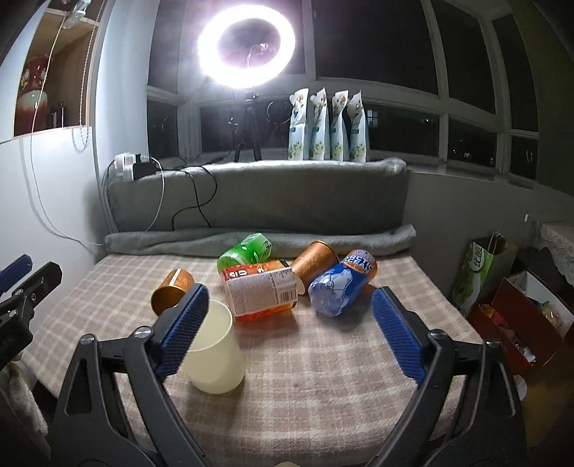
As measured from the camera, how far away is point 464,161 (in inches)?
43.88

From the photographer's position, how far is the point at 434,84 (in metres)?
0.957

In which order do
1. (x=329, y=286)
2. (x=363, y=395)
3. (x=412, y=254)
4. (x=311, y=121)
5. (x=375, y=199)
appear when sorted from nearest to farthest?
(x=363, y=395) < (x=329, y=286) < (x=375, y=199) < (x=412, y=254) < (x=311, y=121)

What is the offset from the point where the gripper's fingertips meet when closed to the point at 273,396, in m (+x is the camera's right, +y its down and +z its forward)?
(-0.017, 0.144, 0.057)

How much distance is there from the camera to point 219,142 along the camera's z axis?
1.178m

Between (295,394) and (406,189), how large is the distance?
1.547 ft

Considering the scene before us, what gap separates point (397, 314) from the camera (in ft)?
0.266

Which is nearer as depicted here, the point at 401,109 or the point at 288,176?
the point at 288,176

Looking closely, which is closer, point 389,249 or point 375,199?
point 389,249

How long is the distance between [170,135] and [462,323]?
136.2cm

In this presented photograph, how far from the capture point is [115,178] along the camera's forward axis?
0.489 meters

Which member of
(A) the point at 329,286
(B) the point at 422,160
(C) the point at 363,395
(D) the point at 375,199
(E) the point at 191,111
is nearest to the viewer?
(C) the point at 363,395

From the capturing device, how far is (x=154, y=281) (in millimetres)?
382

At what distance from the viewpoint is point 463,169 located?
1.120m

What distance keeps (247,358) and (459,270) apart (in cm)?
69.0

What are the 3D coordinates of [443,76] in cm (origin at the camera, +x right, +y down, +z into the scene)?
(99.7, -97.1, 90.2)

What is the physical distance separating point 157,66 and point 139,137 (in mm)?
443

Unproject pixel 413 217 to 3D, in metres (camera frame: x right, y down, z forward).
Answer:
(0.313, -0.026, 0.489)

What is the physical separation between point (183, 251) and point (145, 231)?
0.528ft

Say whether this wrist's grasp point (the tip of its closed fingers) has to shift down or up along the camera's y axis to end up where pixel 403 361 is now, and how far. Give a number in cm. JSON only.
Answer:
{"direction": "down", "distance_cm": 1.7}

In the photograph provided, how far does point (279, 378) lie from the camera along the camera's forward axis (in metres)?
0.209

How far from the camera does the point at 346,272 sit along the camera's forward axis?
30.7 cm

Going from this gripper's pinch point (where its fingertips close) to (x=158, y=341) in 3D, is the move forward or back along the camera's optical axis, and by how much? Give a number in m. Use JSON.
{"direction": "back", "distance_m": 0.067}

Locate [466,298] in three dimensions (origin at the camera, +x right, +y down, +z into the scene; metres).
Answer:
(0.559, 0.222, 0.499)

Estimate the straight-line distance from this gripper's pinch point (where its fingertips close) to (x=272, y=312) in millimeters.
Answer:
182

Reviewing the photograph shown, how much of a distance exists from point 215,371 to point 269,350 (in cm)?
9.5
